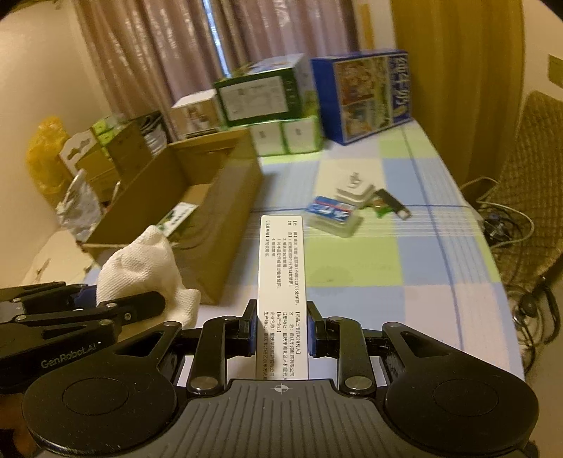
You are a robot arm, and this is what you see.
Say how much deeper the point at 217,165 sits than the long white medicine box at 283,282.
Answer: around 455 mm
Depth to the point at 464,59, please.
Answer: around 516 mm
How far back from the lens is the point at 251,286?
Answer: around 394 mm
